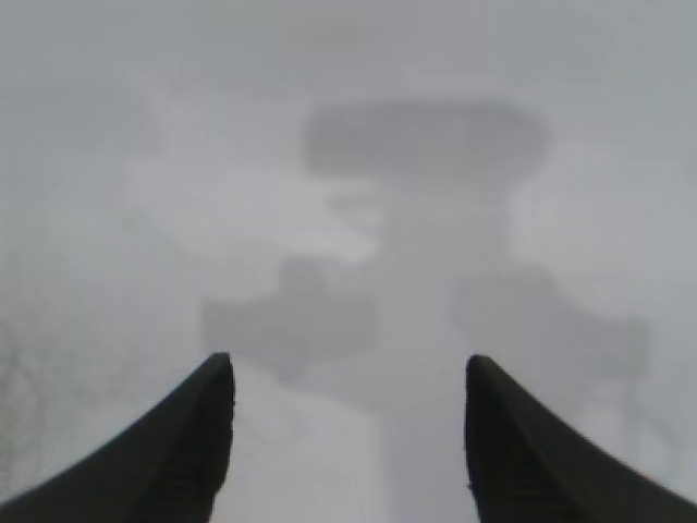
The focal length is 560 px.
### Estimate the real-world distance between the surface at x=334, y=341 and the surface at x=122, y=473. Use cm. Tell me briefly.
The distance is about 14.4 cm.

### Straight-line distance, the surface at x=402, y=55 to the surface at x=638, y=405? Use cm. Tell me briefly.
16.0 cm

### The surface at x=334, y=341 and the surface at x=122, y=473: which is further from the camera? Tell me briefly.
I think the surface at x=334, y=341.

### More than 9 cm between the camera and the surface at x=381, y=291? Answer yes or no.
Yes.

